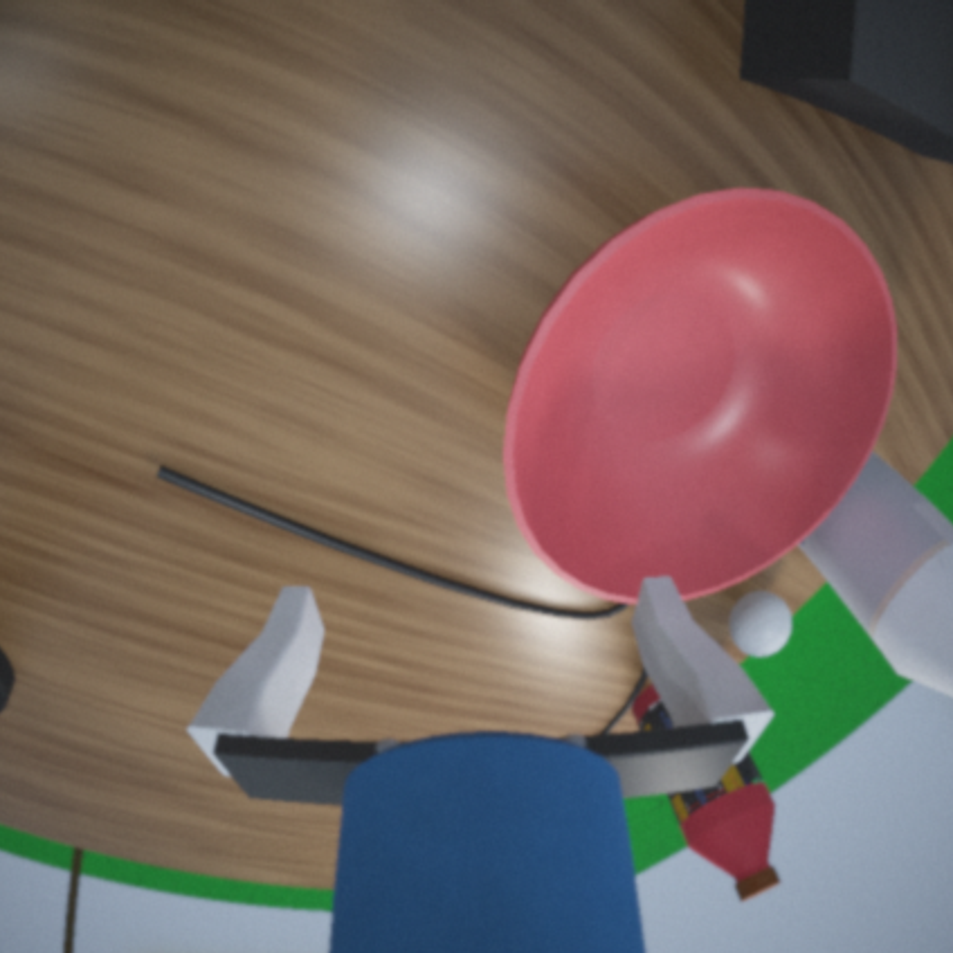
Operator: what's the forward distance to the spot at pixel (68,590) from the fingertips along the gripper's pointing direction
In millimeters, please. Reply in plain English.
Robot: Approx. 62 mm.
Operator: distance gripper fingertips→the bowl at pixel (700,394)? In millimeters, please. Reply in plain English.
Robot: My estimate: 154 mm.
Operator: How far left or right of the fingertips is the bottle seen at (722,812)? In millimeters, please. Reply in plain English.
Robot: From here, 156 mm right.
